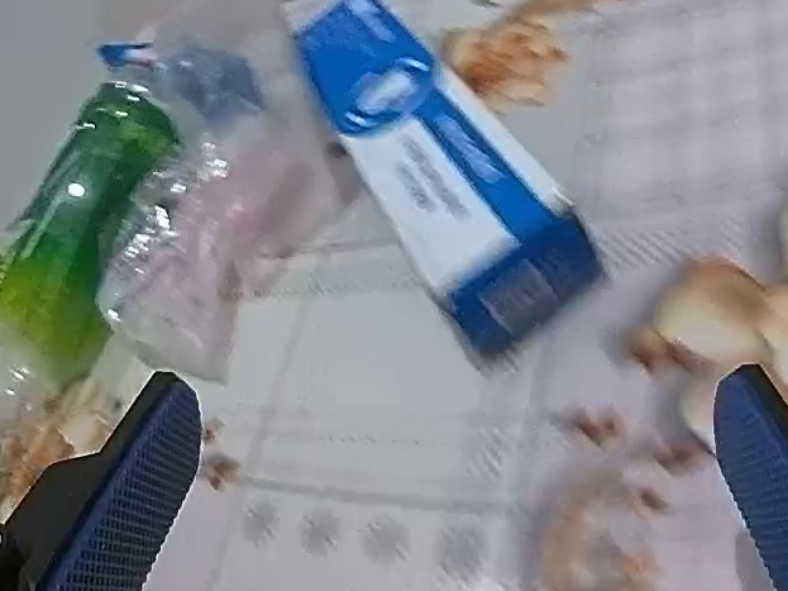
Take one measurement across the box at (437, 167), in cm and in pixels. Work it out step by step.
Physical size ≈ 3.9 cm
Edge pixels: (379, 207), (500, 124)
Size in the image = √((500 − 379)² + (207 − 124)²) = 147 px
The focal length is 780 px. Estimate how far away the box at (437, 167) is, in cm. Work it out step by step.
Depth = focal length × physical size / size in the image = 780 × 3.9 / 147 = 20.7 cm
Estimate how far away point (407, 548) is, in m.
0.17
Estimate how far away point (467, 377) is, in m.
0.19
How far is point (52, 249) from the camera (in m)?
0.31
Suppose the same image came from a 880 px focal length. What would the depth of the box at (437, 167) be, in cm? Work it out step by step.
Depth = focal length × physical size / size in the image = 880 × 3.9 / 147 = 23.3 cm
